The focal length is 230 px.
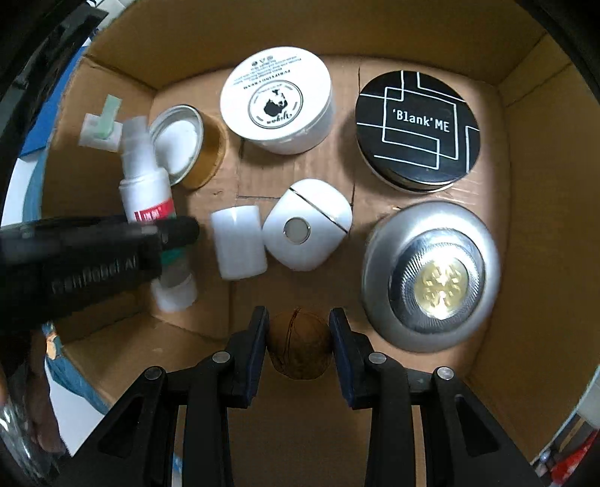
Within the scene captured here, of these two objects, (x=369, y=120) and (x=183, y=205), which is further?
(x=183, y=205)

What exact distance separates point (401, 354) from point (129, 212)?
194 mm

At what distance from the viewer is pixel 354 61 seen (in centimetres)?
11.6

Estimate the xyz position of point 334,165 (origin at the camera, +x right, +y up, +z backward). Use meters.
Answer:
(0.022, 0.055, -0.134)

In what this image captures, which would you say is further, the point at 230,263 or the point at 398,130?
the point at 230,263

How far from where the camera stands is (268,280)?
15.4cm

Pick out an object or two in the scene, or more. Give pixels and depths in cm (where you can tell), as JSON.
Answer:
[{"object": "open cardboard box", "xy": [525, 157]}, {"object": "white round jar", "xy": [278, 108], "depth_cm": 10.1}, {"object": "brown walnut", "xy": [299, 347], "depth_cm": 9.6}, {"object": "white cap", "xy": [237, 242], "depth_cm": 12.7}, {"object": "silver puck light", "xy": [431, 277], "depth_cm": 7.7}, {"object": "white pebble-shaped case", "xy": [308, 234], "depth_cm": 12.4}]

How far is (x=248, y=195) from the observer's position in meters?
0.149

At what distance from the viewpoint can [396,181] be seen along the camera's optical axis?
109mm

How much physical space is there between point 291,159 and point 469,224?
11.0 centimetres

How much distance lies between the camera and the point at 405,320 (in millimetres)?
82

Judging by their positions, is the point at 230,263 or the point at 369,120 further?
the point at 230,263

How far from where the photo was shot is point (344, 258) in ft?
0.459

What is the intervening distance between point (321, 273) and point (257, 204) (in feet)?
0.201

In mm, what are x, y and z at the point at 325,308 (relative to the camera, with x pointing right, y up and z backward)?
(18, -35, -147)

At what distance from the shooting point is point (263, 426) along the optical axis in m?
0.099

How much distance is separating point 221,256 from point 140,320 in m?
0.132

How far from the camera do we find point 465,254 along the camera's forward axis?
0.073 metres
